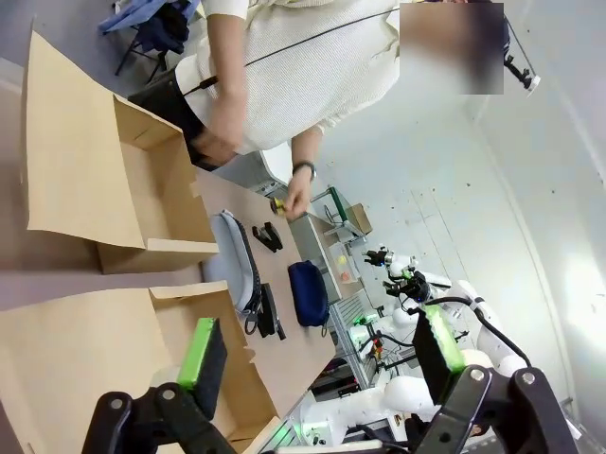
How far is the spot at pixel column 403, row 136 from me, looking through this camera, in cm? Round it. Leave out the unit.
366
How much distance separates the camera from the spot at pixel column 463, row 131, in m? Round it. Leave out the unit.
3.48
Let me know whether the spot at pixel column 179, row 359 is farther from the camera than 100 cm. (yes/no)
No
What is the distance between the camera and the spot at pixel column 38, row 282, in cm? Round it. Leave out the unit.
30
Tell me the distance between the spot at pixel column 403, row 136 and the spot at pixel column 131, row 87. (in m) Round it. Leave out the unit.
2.85
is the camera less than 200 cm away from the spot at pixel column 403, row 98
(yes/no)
No
